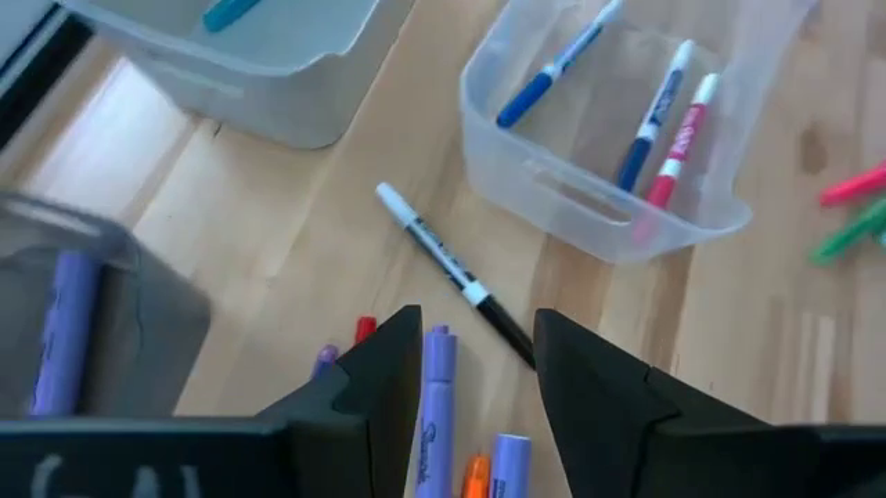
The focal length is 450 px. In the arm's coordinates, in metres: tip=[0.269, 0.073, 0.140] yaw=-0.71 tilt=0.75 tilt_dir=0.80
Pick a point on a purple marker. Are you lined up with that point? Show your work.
Purple marker: at (439, 407)
Going straight down, the gripper lands at: (454, 389)
Gap right in the image: about -0.007 m
Gap up in the image: about -0.009 m
Image right, in the arm's axes = (cos(yaw), sin(yaw)) = (cos(-0.71), sin(-0.71)) = (0.758, -0.652)
Image up, in the arm's axes = (-sin(yaw), cos(yaw)) = (0.652, 0.758)
Move = gap right * image right + gap up * image up = -0.007 * (0.758, -0.652) + (-0.009) * (0.652, 0.758) = (-0.011, -0.002) m
Goal = tip + move = (0.269, 0.073) + (-0.011, -0.002) = (0.258, 0.071) m
Length of the move = sqrt((-0.011)^2 + (-0.002)^2) = 0.011 m
Lined up (within 0.02 m)? 0.011 < 0.02, so yes
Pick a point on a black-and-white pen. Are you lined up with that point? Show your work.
Black-and-white pen: at (450, 270)
Going straight down, the gripper lands at: (454, 389)
Gap right in the image: about -0.001 m
Gap up in the image: about 0.062 m
Image right, in the arm's axes = (cos(yaw), sin(yaw)) = (cos(-0.71), sin(-0.71)) = (0.758, -0.652)
Image up, in the arm's axes = (-sin(yaw), cos(yaw)) = (0.652, 0.758)
Move = gap right * image right + gap up * image up = -0.001 * (0.758, -0.652) + 0.062 * (0.652, 0.758) = (0.040, 0.048) m
Goal = tip + move = (0.269, 0.073) + (0.040, 0.048) = (0.309, 0.121) m
Length of the move = sqrt(0.040^2 + 0.048^2) = 0.062 m
Lined up (within 0.02 m)? 0.062 >= 0.02, so no
